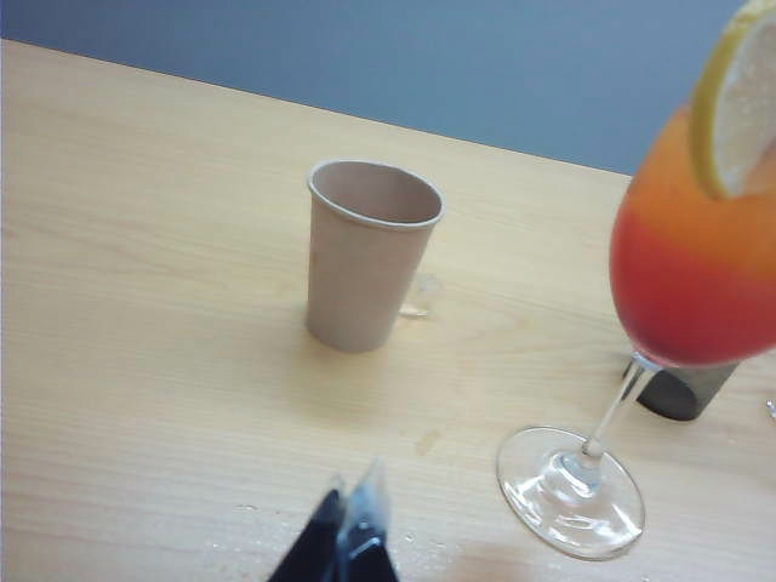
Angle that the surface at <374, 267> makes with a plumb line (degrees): 10
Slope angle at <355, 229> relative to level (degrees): 82
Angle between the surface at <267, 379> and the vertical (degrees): 90
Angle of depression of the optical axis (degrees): 34
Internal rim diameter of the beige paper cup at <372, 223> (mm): 66
